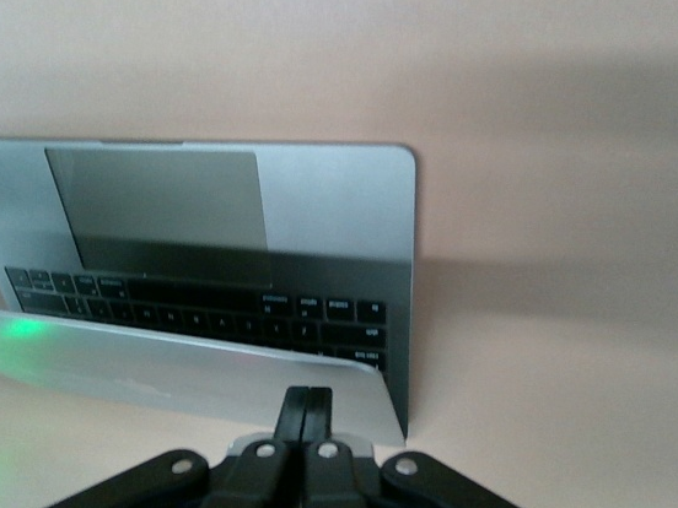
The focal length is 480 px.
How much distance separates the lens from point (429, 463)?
111 mm

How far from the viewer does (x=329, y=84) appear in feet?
0.758

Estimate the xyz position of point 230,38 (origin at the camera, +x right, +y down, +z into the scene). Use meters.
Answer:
(-0.054, -0.106, 0.231)

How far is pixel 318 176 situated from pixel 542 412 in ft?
0.666

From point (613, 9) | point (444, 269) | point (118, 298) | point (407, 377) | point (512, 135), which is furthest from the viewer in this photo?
point (118, 298)

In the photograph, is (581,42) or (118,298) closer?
(581,42)

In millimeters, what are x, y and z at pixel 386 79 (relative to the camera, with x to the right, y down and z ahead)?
(23, -84, 224)

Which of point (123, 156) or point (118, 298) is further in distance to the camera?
point (118, 298)

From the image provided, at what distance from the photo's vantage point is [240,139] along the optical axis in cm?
25.5

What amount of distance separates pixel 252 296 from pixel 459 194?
0.454 ft

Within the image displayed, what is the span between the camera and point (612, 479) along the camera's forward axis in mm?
311

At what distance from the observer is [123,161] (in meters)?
0.271

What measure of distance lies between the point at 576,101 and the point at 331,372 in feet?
0.529

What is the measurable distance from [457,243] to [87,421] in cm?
35.3

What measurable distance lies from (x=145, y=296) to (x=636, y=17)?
307mm

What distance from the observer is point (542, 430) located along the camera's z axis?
30.4cm

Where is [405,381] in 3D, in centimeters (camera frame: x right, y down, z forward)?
(4.2, 8.0, 30.1)

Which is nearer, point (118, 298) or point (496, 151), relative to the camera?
point (496, 151)

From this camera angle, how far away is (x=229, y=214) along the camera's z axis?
27.1 cm

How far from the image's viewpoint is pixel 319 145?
241 mm

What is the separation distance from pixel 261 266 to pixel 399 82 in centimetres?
13.1

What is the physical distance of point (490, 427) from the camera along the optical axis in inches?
12.31

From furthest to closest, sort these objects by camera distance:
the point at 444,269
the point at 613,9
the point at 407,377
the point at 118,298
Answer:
1. the point at 118,298
2. the point at 407,377
3. the point at 444,269
4. the point at 613,9
